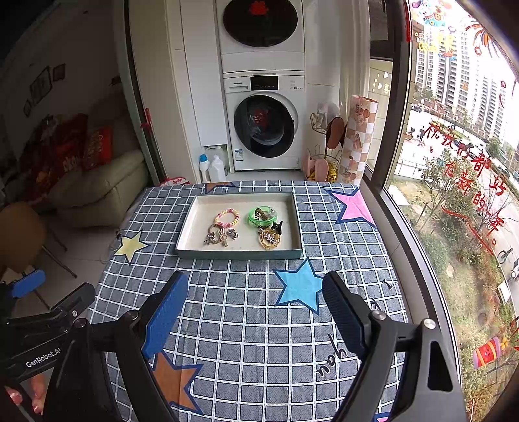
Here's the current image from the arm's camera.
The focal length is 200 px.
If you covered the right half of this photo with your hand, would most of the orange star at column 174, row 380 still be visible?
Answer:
yes
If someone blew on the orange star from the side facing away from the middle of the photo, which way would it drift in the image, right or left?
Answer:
right
